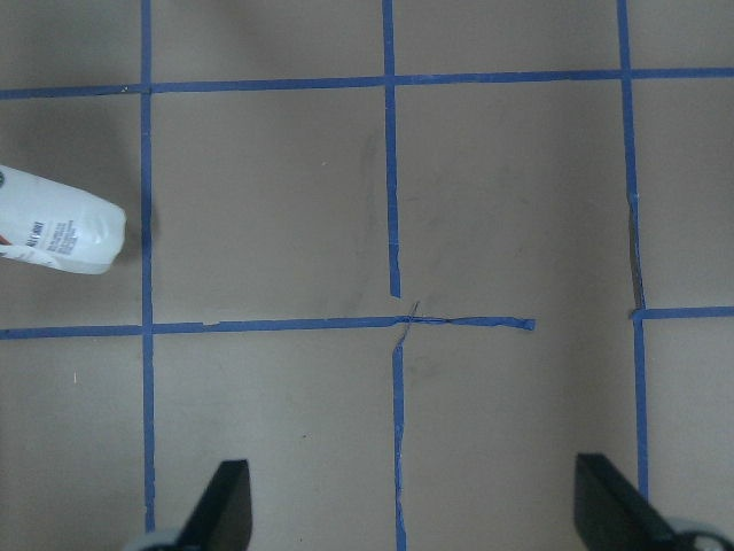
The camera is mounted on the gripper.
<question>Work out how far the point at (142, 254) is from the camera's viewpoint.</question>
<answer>52.2 cm</answer>
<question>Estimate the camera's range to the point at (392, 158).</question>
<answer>52.5 cm</answer>
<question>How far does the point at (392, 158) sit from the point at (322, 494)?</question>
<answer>33.4 cm</answer>
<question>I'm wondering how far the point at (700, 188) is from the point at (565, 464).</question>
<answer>30.1 cm</answer>
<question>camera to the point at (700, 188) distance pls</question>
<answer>52.4 cm</answer>
